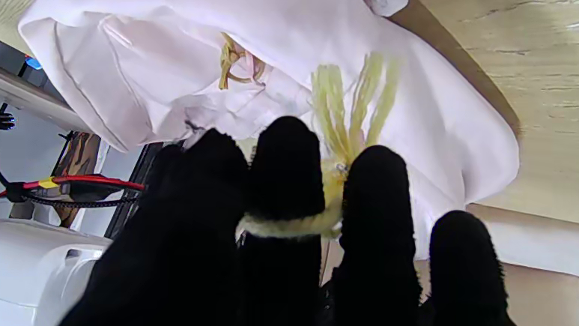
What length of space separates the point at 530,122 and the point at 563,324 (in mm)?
279

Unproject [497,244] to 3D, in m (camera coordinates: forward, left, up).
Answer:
(0.556, -0.278, -0.110)

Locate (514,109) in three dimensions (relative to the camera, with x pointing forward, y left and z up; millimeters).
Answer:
(322, -172, 41)

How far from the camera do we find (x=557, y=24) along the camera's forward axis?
223 mm

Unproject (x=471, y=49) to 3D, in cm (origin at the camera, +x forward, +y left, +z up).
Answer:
(27.3, -11.8, 7.4)

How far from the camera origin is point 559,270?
0.50 metres

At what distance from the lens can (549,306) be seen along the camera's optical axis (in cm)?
48.5

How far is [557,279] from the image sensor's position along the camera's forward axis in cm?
49.5

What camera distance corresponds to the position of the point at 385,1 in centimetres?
23.4

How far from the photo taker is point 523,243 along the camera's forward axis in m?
0.54

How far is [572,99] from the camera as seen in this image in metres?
0.28

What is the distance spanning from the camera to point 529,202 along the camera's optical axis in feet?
1.66

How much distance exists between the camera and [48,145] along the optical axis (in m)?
3.36
